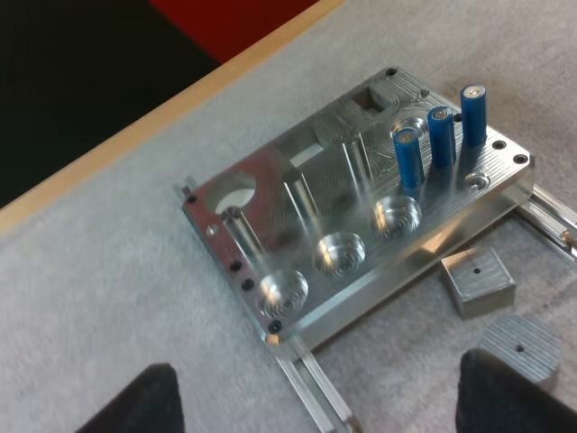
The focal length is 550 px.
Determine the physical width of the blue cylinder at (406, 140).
I'd estimate 1.8 centimetres.
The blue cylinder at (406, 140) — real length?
I make the blue cylinder at (406, 140) about 4.8 centimetres.
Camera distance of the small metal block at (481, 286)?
39.4 centimetres.
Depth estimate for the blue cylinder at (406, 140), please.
Maybe 39.9 centimetres.
